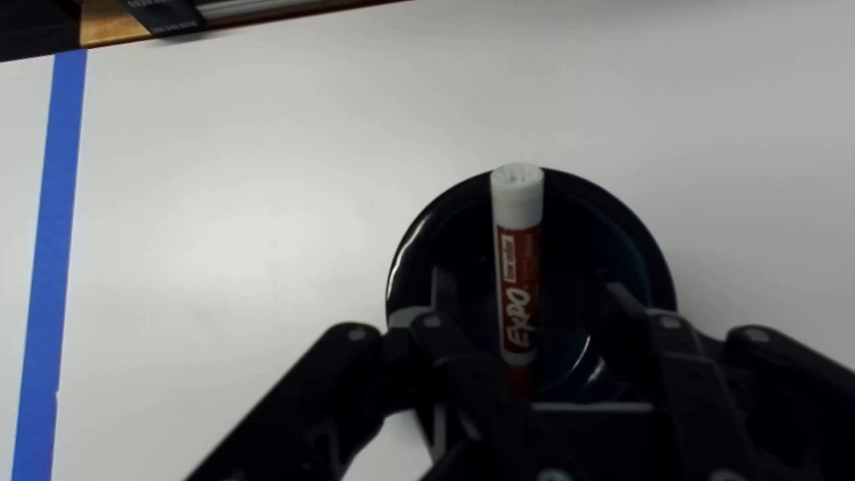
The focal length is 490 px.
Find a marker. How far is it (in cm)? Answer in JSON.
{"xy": [518, 268], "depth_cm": 18.0}
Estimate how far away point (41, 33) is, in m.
0.33
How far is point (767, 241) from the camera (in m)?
0.26
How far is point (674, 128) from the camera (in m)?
0.27
